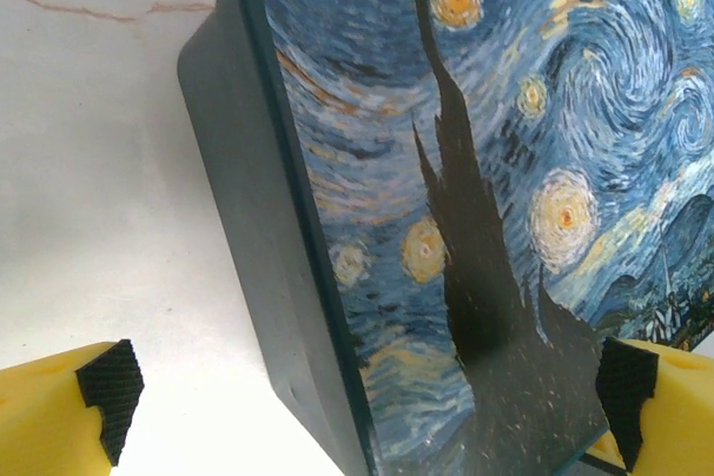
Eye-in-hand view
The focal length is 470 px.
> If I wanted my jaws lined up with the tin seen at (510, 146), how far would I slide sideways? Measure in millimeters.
30 mm right, approximately.
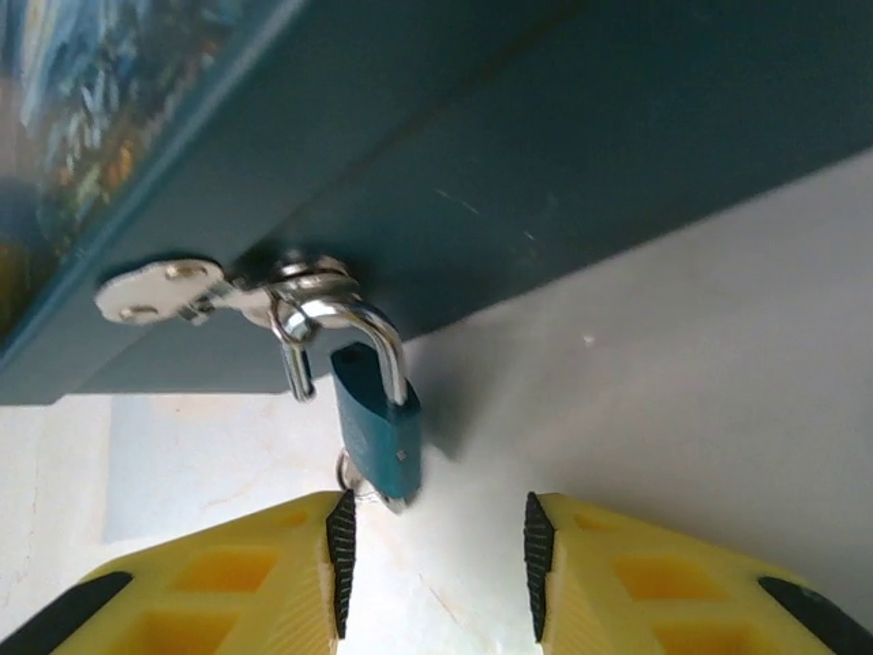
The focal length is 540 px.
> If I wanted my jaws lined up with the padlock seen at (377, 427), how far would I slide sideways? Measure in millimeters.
12 mm left, approximately.
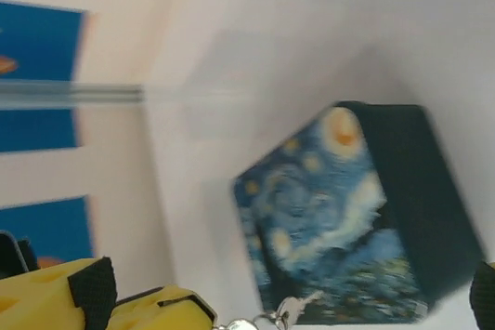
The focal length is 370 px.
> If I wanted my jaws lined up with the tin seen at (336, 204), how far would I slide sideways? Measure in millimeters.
28 mm right, approximately.
